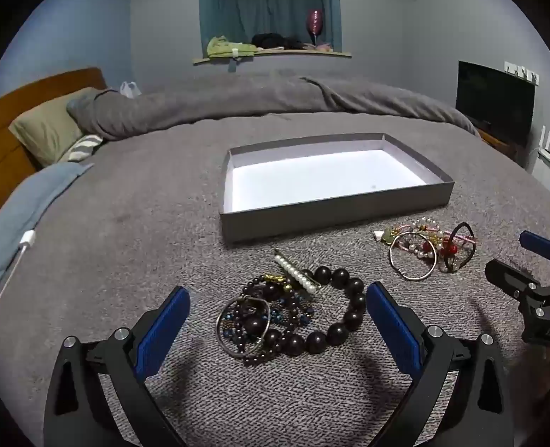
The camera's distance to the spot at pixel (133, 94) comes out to 138.2 cm.
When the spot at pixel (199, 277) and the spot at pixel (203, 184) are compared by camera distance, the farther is the spot at pixel (203, 184).
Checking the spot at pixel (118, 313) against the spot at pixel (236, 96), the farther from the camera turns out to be the spot at pixel (236, 96).
